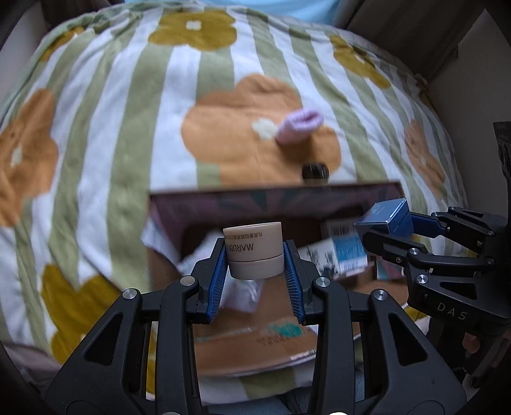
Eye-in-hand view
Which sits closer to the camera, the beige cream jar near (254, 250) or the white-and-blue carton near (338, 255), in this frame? beige cream jar
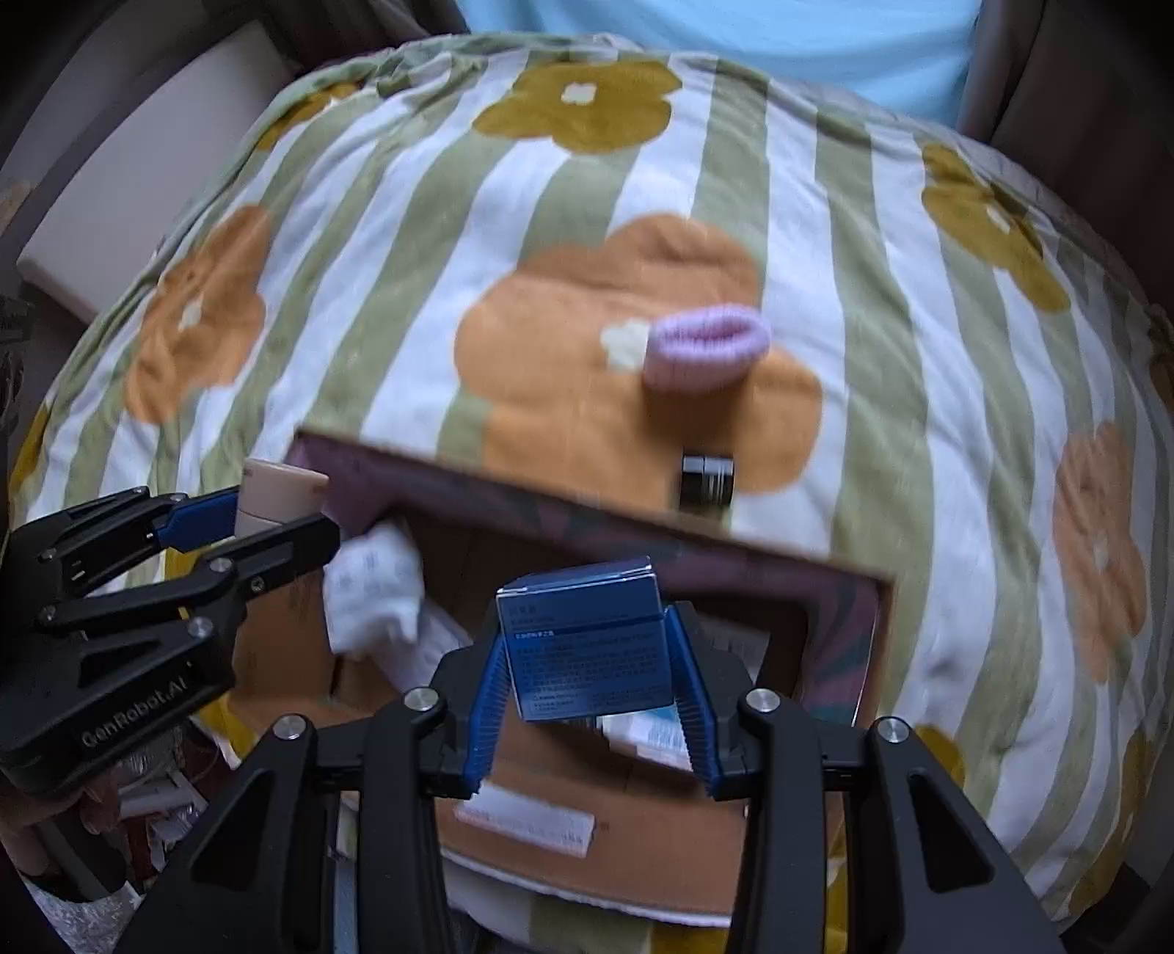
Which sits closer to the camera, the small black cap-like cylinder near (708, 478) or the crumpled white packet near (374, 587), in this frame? crumpled white packet
